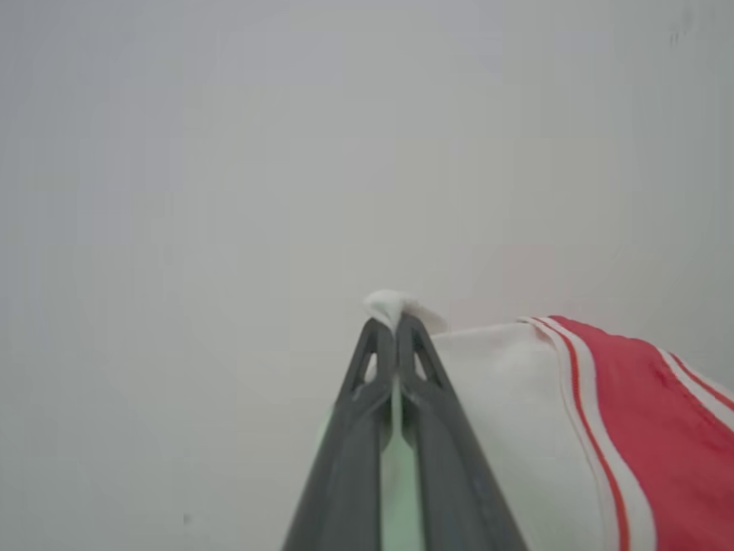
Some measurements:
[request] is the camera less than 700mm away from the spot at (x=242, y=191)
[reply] Yes.
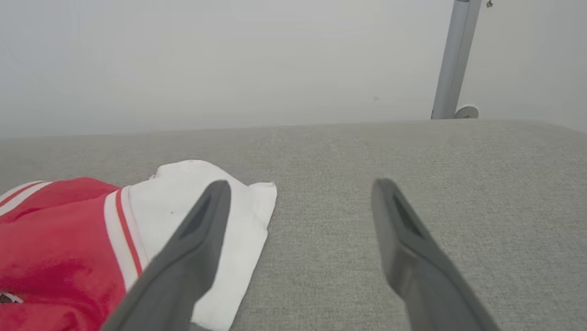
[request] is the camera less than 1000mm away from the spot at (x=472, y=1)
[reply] Yes.
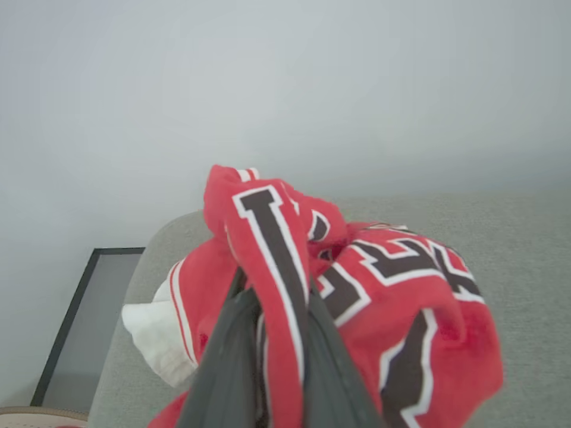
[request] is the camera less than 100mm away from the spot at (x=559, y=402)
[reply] No.
